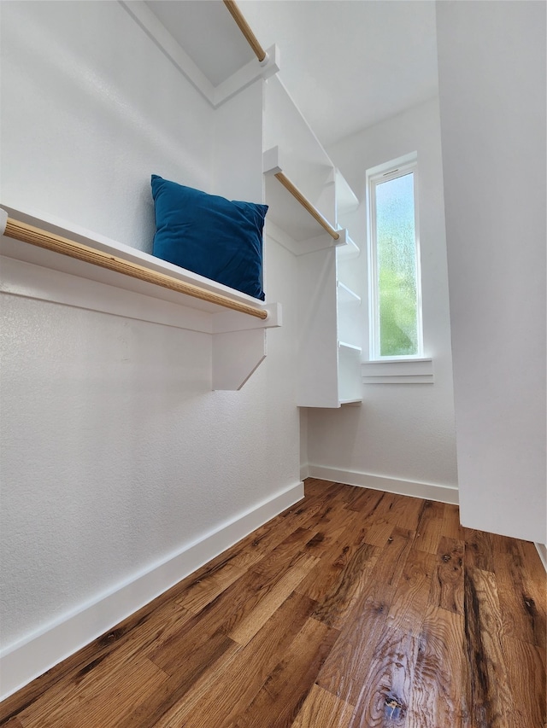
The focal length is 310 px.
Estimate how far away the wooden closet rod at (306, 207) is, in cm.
126.9
